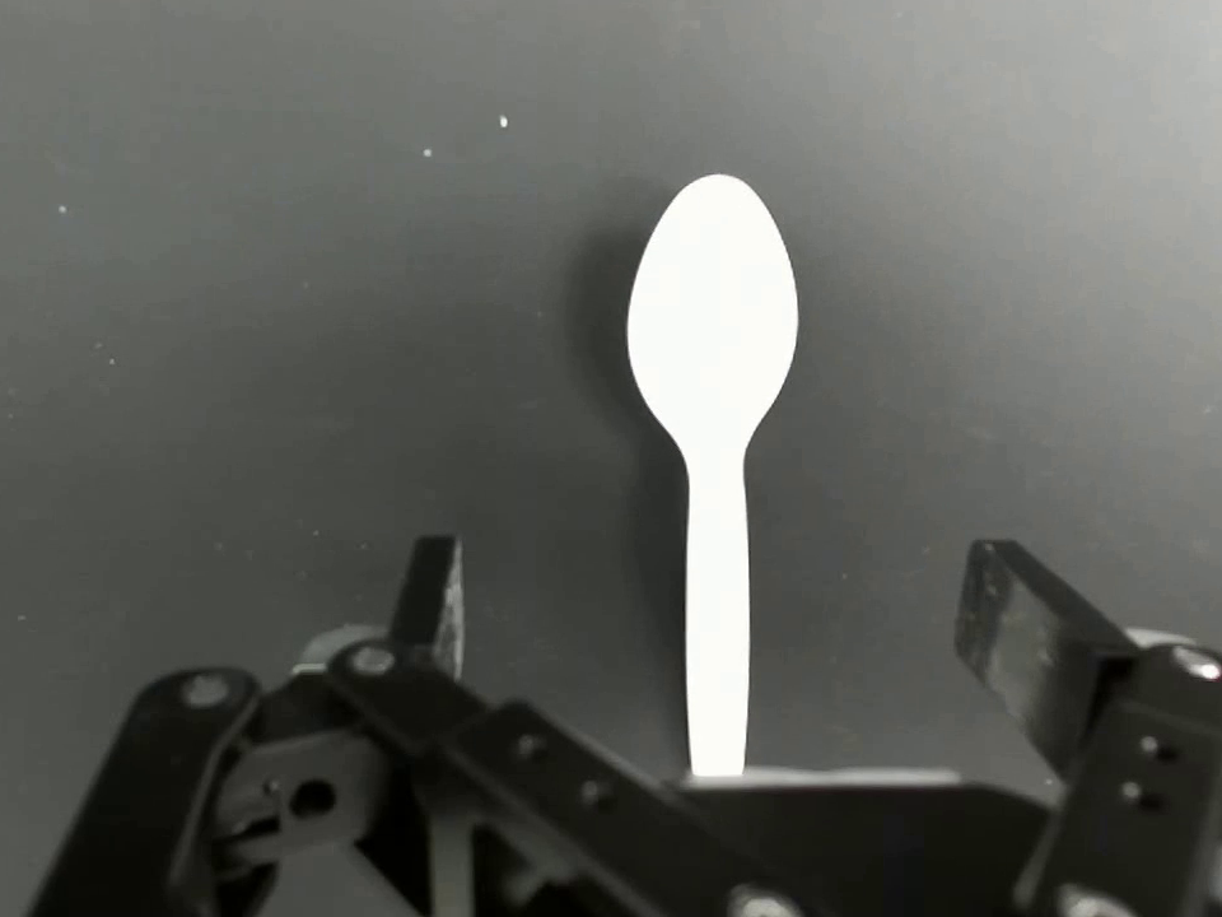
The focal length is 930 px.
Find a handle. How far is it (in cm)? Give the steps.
Location: (716, 536)
Edges: (686, 615), (749, 615)
Size in pixels = 749 - 686 = 63 px
Real size ≈ 1.4 cm
Distance from the camera = focal length × real size / size in pixels = 930 × 1.4 / 63 = 20.7 cm
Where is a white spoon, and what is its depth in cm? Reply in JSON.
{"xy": [716, 288], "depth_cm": 17.8}
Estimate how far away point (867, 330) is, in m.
0.188
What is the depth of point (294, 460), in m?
0.197
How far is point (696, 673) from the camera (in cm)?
21.1
